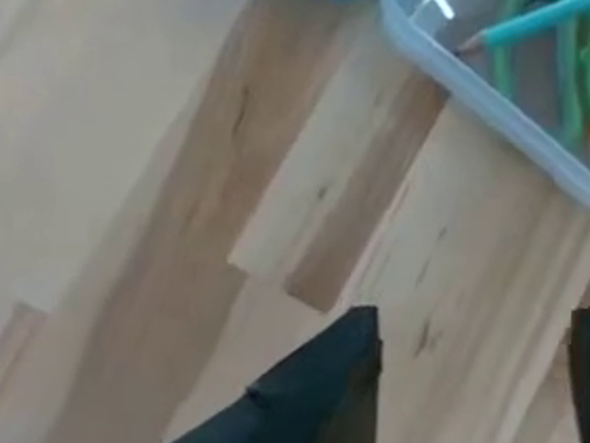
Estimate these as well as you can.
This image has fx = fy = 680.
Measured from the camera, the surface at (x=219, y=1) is 27.3 cm away.
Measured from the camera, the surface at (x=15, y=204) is 26.7 cm away.
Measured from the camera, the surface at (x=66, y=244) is 26.6 cm away.
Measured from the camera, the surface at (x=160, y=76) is 27.1 cm away.
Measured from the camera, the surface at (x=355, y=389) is 8.0 cm away.
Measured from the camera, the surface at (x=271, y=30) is 27.2 cm away.
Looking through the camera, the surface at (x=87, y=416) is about 25.9 cm away.
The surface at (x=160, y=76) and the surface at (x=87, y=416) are 12.7 cm apart.
